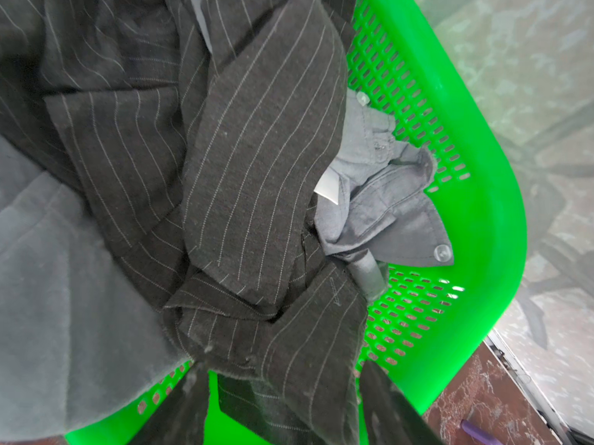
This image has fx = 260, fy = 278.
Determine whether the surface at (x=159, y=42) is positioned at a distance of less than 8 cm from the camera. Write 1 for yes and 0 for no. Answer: 0
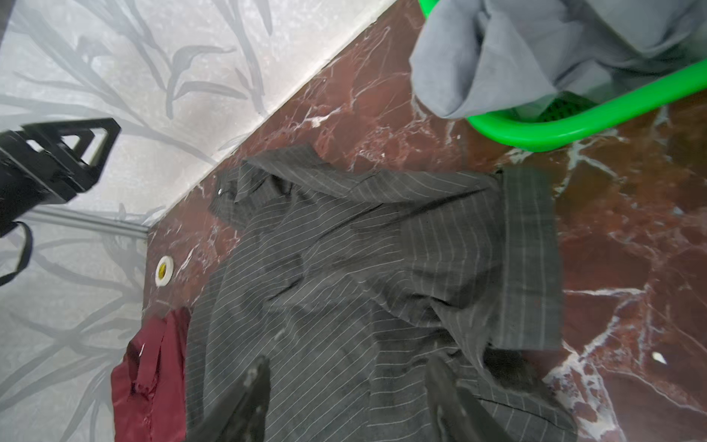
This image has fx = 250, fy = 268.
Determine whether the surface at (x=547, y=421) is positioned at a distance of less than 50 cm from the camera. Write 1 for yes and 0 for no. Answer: 1
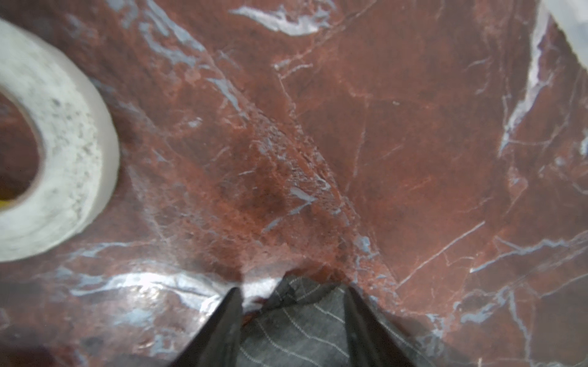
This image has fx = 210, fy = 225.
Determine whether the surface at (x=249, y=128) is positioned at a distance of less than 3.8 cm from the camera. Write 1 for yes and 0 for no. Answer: 0
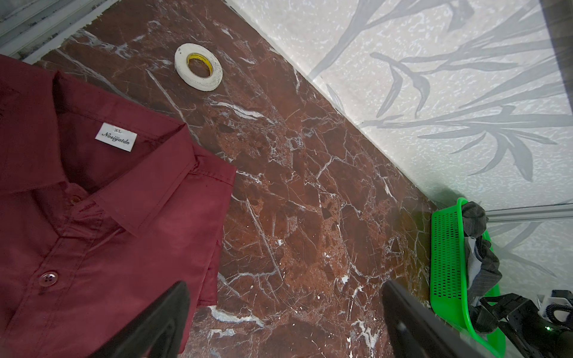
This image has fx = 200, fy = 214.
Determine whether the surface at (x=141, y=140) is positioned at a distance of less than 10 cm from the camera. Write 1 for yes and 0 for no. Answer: 0
